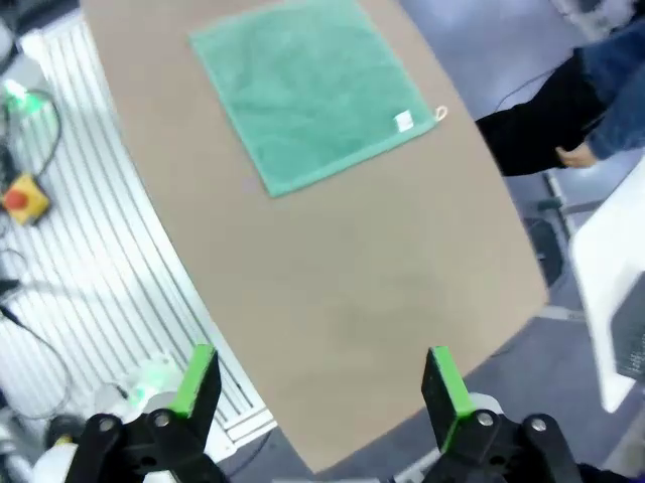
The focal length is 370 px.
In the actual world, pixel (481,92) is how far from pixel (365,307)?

68.0 in

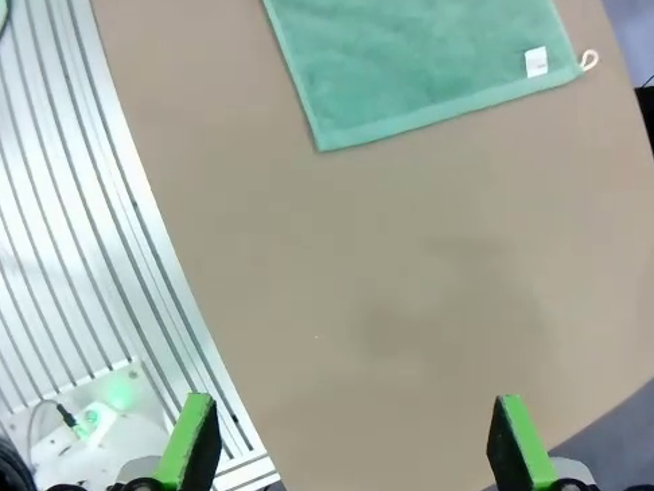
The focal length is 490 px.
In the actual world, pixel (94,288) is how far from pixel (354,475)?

15.3 in

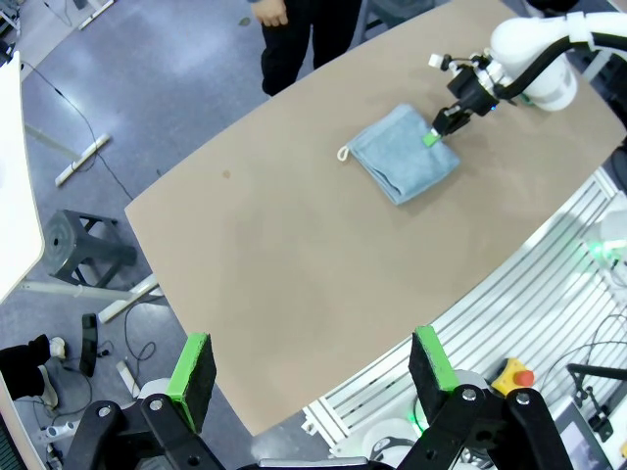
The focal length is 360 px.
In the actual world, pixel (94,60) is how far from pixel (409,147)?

104.3 in

